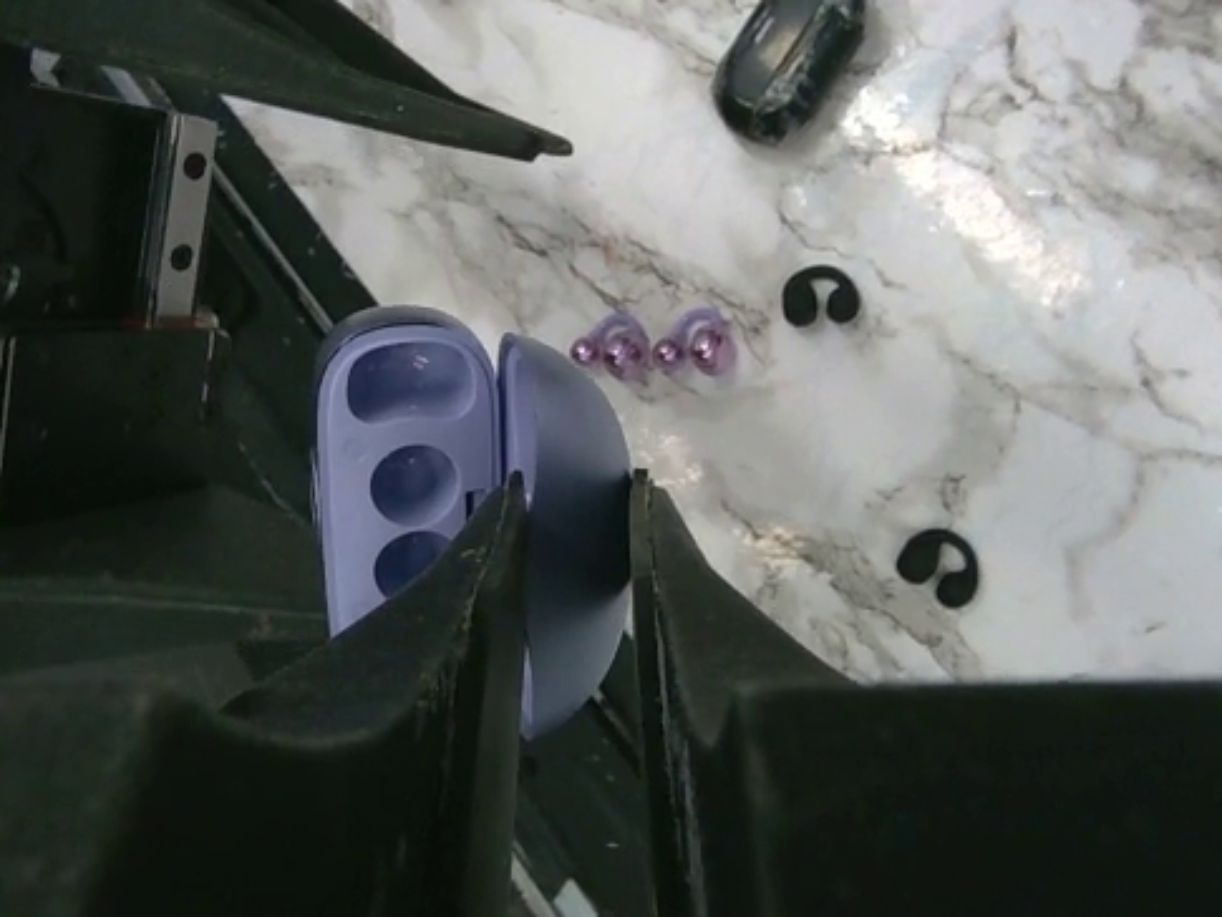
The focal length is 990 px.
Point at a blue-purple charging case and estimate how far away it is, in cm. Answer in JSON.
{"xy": [427, 429], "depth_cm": 14.8}
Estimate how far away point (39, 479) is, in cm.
19.2
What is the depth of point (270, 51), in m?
0.156
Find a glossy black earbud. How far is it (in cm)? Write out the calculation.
Pixel: (920, 558)
Opposite edges: (907, 541), (977, 586)
Apparent size = √((977 - 907)² + (586 - 541)²) = 83 px
Real size ≈ 2.6 cm
Distance from the camera = focal length × real size / apparent size = 990 × 2.6 / 83 = 31.0 cm
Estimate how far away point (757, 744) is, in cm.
3.5
